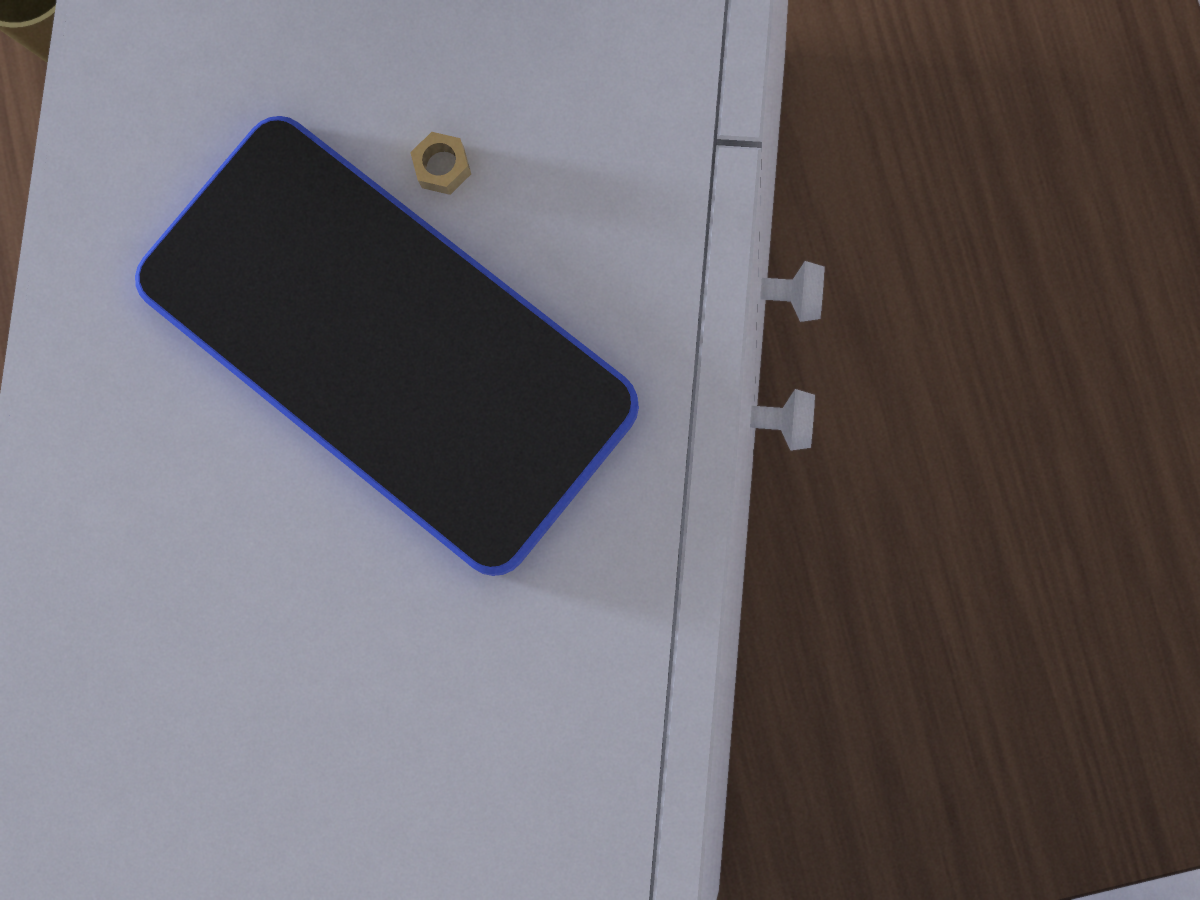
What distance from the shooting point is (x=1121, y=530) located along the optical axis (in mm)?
1161

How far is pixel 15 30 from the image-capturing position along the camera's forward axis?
1.160m

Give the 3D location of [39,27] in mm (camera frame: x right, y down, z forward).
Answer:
(-332, -250, 1161)

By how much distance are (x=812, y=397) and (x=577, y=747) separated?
13.36 inches

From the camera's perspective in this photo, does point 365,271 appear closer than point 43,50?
Yes

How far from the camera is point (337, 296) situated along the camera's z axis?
23.53 inches

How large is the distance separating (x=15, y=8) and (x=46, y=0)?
0.030 metres

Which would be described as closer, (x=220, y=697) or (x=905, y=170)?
(x=220, y=697)

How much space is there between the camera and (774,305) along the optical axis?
47.21 inches

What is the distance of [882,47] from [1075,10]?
0.121 meters

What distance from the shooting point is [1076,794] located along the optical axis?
3.730 feet

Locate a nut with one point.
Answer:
(432,148)

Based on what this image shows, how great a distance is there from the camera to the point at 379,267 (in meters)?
0.598

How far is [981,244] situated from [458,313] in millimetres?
668

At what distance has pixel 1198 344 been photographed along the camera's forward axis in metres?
1.176

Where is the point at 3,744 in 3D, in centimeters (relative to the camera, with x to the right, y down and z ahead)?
(-18.0, 8.9, 59.0)

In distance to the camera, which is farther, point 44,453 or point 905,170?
point 905,170

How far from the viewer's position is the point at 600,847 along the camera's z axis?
572mm
